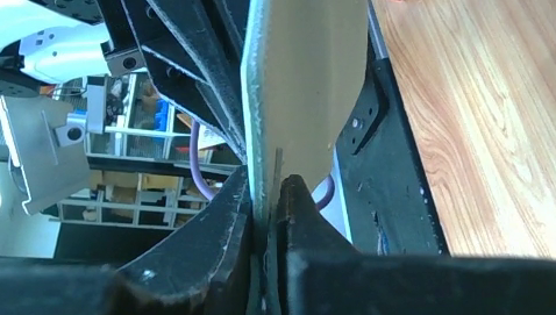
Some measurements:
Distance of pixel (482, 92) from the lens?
28.9 cm.
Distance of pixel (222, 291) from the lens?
7.2 cm.
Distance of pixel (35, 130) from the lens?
82.1 cm.
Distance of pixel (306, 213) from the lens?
10.6 cm.
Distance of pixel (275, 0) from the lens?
11.9 cm.
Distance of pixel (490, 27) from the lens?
28.6 cm.
